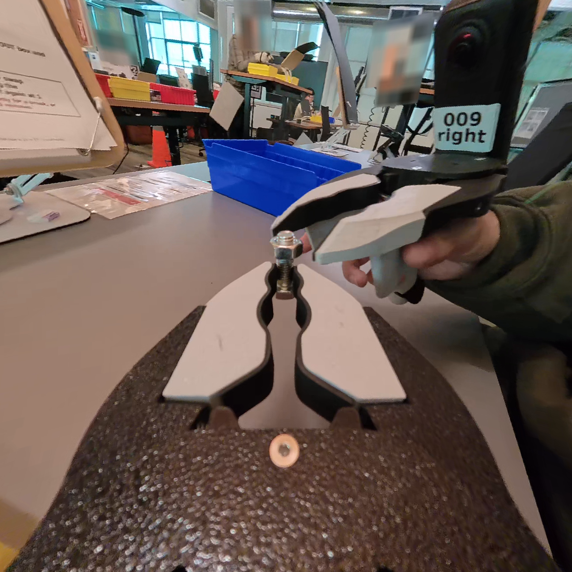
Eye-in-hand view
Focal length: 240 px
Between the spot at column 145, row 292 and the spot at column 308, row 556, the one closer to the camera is the spot at column 308, row 556.
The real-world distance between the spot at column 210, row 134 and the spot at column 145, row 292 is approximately 157 in.
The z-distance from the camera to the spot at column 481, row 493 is 2 in.
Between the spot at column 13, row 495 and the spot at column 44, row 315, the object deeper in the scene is the spot at column 44, row 315.
